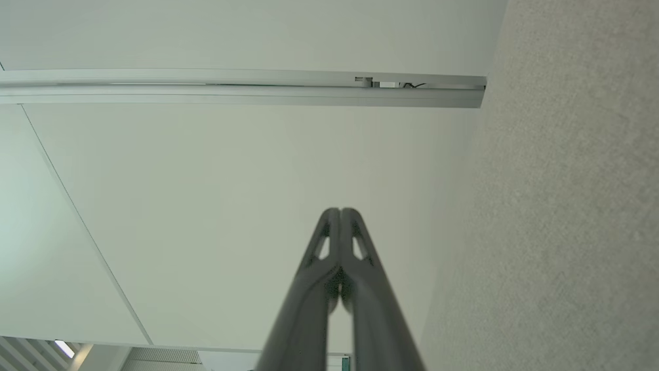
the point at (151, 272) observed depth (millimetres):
1014
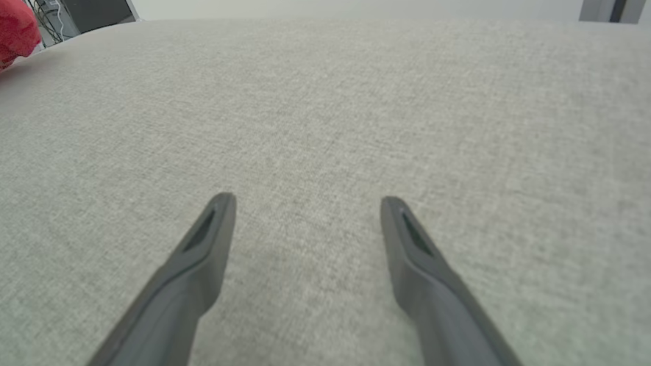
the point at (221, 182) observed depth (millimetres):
142
